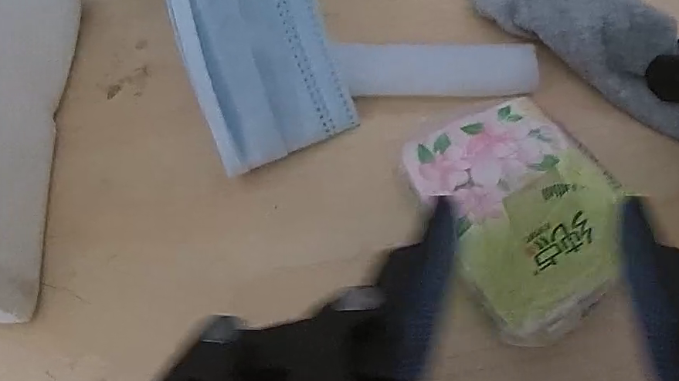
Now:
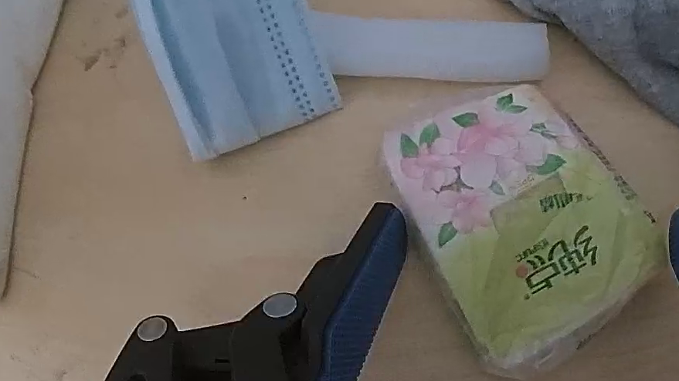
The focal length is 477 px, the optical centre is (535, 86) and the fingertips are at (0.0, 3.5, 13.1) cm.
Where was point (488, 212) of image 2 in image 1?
[497, 204]
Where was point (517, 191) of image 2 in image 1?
[520, 185]
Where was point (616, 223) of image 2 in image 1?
[607, 208]
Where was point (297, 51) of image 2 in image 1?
[320, 75]
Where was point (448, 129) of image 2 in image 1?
[457, 138]
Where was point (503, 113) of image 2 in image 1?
[503, 122]
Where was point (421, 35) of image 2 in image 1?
[425, 57]
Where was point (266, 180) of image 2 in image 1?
[293, 192]
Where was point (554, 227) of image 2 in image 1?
[554, 212]
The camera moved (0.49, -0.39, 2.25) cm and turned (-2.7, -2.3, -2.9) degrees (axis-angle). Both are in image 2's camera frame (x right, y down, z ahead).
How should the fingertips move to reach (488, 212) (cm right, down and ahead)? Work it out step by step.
Match in image 1: (497, 204)
Lens distortion: small
With the camera's turn undone = (497, 204) rotated by (2.7, 2.3, 2.9) degrees = (511, 179)
Disparity in y = 179 - 212 = -33 px
Pixels from centre = 179 - 86 = 93 px
Depth = (focal length * move down - pixels from centre * move ahead) / disparity = (477 * (-0.39) - 93 * 2.25) / (-33) = (-186.03 - 209.25) / (-33) = -395.28 / (-33) = 12.0 cm
Right of the camera = (x - centre x) * depth / focal length = (488 - 535) * 12.0 / 477 = -1.2 cm
Down from the camera = (y - centre y) * depth / focal length = (212 - 86) * 12.0 / 477 = 3.2 cm
Offset = (right, down, depth) - fingertips = (-1.2, 3.2, 12.0) - (0.0, 3.5, 13.1) = (-1.2, -0.3, -1.1) cm
Between the fingers? yes
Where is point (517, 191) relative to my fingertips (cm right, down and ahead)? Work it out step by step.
Match in image 1: (520, 185)
Lens distortion: small
With the camera's turn undone = (520, 185) rotated by (2.7, 2.3, 2.9) degrees = (535, 161)
Disparity in y = 161 - 191 = -30 px
Pixels from centre = 161 - 86 = 75 px
Depth = (focal length * move down - pixels from centre * move ahead) / disparity = (477 * (-0.39) - 75 * 2.25) / (-30) = (-186.03 - 168.75) / (-30) = -354.78 / (-30) = 11.8 cm
Right of the camera = (x - centre x) * depth / focal length = (517 - 535) * 11.8 / 477 = -0.4 cm
Down from the camera = (y - centre y) * depth / focal length = (191 - 86) * 11.8 / 477 = 2.6 cm
Offset = (right, down, depth) - fingertips = (-0.4, 2.6, 11.8) - (0.0, 3.5, 13.1) = (-0.4, -0.9, -1.3) cm
Between the fingers? maybe
